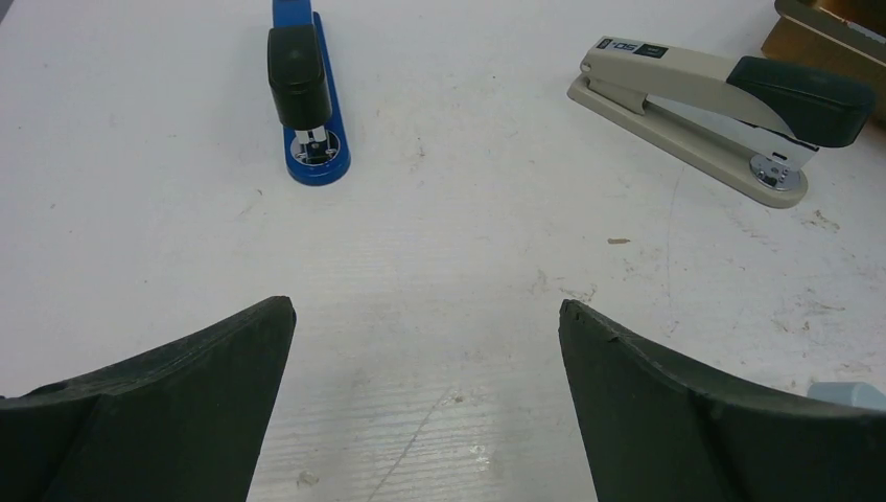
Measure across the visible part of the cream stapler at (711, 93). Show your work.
Physical span ≈ 13.4 cm
Endpoints: (602, 38), (818, 147)
Apparent span = √((818 - 602)² + (147 - 38)²) = 242 px
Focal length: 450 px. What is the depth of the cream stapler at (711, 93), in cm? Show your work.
Distance = focal length × physical span / apparent span = 450 × 13.4 / 242 = 24.9 cm
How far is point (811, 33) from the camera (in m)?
0.28
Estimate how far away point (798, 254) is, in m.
0.25
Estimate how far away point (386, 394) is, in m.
0.20
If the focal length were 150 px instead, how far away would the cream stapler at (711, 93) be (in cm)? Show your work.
Distance = focal length × physical span / apparent span = 150 × 13.4 / 242 = 8.3 cm
